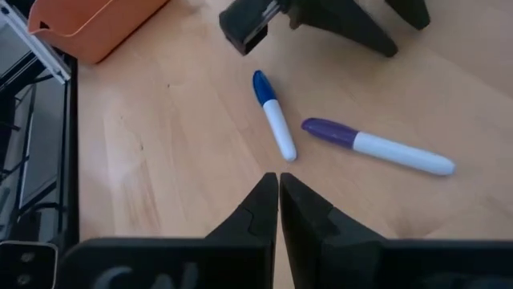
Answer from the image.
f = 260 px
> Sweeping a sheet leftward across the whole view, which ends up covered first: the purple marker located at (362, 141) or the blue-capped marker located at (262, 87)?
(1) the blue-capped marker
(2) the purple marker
(2) the purple marker
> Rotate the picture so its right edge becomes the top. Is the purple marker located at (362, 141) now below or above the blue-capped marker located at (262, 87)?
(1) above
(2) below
(1) above
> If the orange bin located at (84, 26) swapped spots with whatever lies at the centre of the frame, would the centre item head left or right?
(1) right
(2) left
(2) left
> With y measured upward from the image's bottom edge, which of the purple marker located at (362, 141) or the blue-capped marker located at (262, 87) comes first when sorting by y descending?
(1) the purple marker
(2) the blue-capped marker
(2) the blue-capped marker
